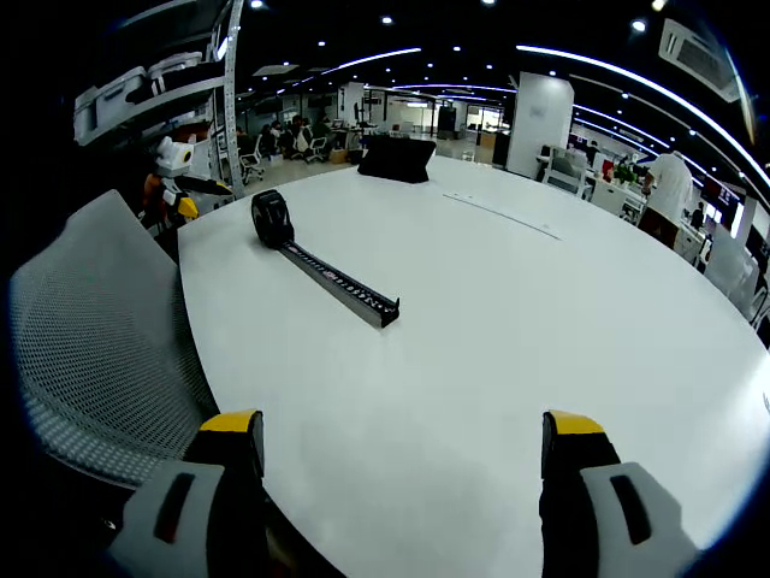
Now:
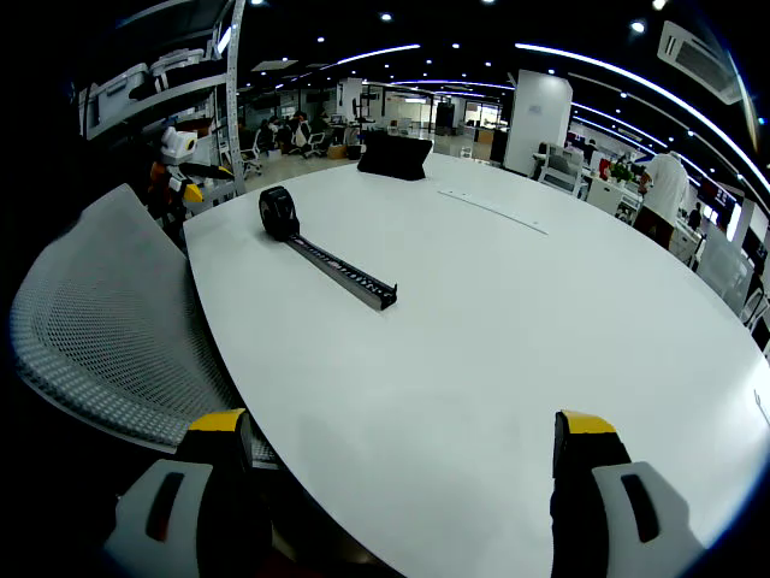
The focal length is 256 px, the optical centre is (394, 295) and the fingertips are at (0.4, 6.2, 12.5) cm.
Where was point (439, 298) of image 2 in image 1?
[445, 310]
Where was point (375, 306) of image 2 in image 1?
[375, 323]
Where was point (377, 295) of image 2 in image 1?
[376, 310]
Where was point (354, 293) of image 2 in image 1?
[351, 307]
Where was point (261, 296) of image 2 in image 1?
[250, 310]
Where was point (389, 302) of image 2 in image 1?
[390, 319]
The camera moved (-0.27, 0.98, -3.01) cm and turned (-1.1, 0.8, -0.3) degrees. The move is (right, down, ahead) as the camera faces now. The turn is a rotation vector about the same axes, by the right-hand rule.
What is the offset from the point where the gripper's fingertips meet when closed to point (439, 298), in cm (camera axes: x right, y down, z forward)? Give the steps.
In image 1: (445, 310)
Lens distortion: small
Without the rotation = (445, 310) rotated by (1.1, -0.8, 0.3) degrees = (441, 305)
Shift in y = 305 - 298 = 7 px, too small to triangulate
Depth by eye ≈ 30.4 cm
Right of the camera = (x - centre x) * depth / focal length = (439 - 394) * 30.4 / 256 = 5.3 cm
Down from the camera = (y - centre y) * depth / focal length = (298 - 295) * 30.4 / 256 = 0.4 cm
From the fingertips = (right, down, depth) - fingertips = (5.3, 0.4, 30.4) - (0.4, 6.2, 12.5) = (4.9, -5.8, 17.9) cm
Between the fingers? no
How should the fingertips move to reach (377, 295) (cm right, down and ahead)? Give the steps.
In image 1: (376, 310)
Lens distortion: small
Without the rotation = (376, 310) rotated by (1.1, -0.8, 0.3) degrees = (372, 305)
Shift in y = 305 - 295 = 10 px
Pixels from centre = 305 - 295 = 10 px
Depth = (focal length * move down - pixels from centre * move ahead) / shift = (256 * 0.98 - 10 * (-3.01)) / 10 = (250.88 - (-30.1)) / 10 = 280.98 / 10 = 28.1 cm
Right of the camera = (x - centre x) * depth / focal length = (377 - 394) * 28.1 / 256 = -1.9 cm
Down from the camera = (y - centre y) * depth / focal length = (295 - 295) * 28.1 / 256 = 0.0 cm
From the fingertips = (right, down, depth) - fingertips = (-1.9, 0.0, 28.1) - (0.4, 6.2, 12.5) = (-2.3, -6.2, 15.6) cm
Between the fingers? no
